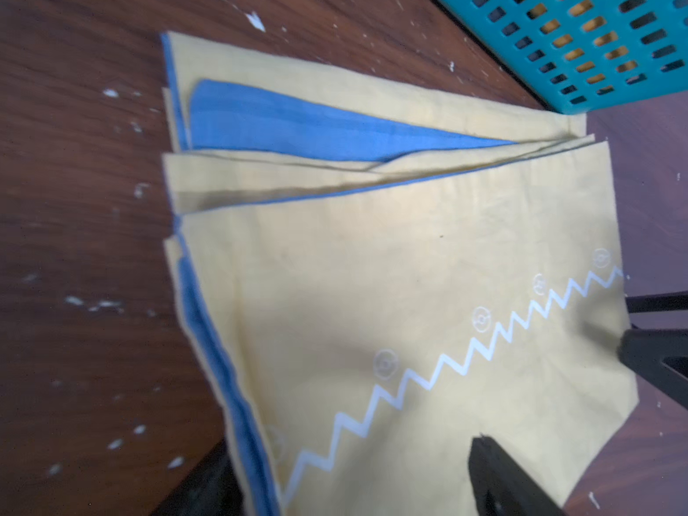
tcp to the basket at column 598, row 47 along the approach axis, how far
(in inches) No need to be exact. Approx. 5 inches.
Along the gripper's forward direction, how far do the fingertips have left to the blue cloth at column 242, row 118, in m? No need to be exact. Approx. 0.05 metres.
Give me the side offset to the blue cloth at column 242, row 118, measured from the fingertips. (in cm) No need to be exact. Left: 4 centimetres.
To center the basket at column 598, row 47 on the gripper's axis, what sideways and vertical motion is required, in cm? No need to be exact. Right: 12 centimetres, up: 11 centimetres.
